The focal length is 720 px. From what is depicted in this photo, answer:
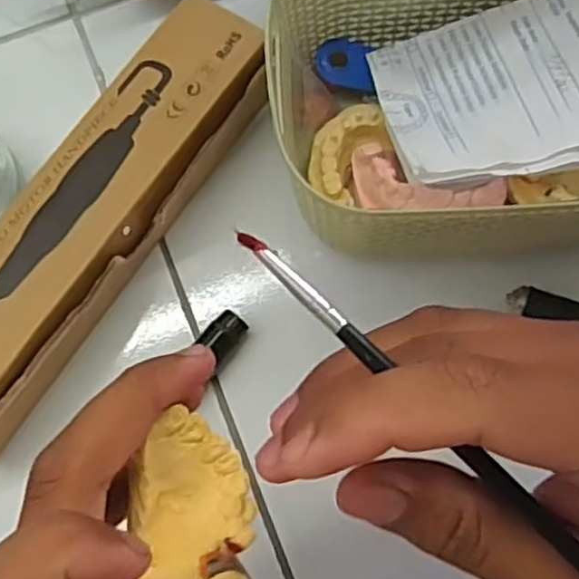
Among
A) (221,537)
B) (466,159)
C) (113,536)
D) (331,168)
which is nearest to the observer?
(113,536)

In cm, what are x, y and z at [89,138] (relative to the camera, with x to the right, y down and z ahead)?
(-8.5, -6.4, 30.0)

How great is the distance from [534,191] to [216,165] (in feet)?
0.457

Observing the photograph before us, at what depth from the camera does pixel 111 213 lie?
29.0 centimetres

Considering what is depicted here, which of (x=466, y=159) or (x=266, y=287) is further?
(x=266, y=287)

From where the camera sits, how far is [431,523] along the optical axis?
17.2 cm

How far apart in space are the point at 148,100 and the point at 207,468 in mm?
166

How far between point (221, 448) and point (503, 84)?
0.603 feet

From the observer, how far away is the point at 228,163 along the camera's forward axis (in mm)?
325

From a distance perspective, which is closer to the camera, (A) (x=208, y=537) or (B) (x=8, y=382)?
(A) (x=208, y=537)

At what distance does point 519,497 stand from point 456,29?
212 millimetres

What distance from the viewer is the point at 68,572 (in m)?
0.144

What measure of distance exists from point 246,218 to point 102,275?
71 millimetres

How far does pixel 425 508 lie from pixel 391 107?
0.177 m

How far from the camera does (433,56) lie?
0.996 feet

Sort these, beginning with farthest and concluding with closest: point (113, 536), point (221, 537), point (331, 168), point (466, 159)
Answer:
point (331, 168) → point (466, 159) → point (221, 537) → point (113, 536)

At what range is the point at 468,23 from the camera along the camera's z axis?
30.5 centimetres

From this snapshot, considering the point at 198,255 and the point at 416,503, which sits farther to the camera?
the point at 198,255

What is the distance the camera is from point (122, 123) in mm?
300

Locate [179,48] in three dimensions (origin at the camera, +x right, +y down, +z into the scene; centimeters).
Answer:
(-4.8, -10.7, 30.9)

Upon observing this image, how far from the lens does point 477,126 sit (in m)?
0.279

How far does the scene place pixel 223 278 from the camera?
32.2cm

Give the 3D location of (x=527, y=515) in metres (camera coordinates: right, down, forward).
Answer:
(0.055, 0.051, 0.168)
